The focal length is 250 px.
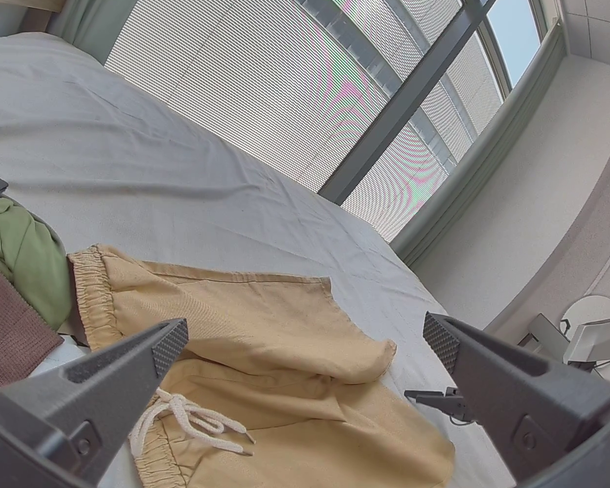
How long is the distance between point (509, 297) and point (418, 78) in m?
1.669

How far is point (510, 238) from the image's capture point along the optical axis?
1.655m

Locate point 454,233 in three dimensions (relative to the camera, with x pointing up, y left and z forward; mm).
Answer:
(51, -1245, 1954)

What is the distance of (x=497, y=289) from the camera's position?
1.672m

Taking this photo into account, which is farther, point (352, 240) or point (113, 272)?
point (352, 240)

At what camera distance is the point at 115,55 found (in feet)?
2.199

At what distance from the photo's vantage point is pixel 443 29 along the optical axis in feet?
3.602

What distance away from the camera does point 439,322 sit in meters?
0.088

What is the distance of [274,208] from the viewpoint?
0.740 metres

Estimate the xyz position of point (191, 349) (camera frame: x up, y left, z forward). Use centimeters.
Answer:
(-9.1, 9.3, 20.0)

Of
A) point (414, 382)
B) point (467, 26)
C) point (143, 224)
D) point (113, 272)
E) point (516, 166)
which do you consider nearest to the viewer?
point (113, 272)

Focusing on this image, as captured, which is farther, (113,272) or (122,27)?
(122,27)

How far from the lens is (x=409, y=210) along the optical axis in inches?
72.91

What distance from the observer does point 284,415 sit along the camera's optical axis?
25.5 centimetres

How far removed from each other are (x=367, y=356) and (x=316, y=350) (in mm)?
107

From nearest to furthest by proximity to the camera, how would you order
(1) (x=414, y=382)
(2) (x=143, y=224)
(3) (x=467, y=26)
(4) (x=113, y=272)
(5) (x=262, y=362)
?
(4) (x=113, y=272) → (5) (x=262, y=362) → (2) (x=143, y=224) → (1) (x=414, y=382) → (3) (x=467, y=26)

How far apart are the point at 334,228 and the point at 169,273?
780mm

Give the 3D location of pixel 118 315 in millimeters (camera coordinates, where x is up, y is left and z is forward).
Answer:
(-63, 148, 177)

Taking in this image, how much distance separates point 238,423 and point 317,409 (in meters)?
0.098

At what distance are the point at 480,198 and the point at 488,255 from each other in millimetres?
482

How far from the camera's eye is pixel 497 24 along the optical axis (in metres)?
1.099

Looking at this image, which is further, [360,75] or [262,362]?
[360,75]

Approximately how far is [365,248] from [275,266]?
664 mm
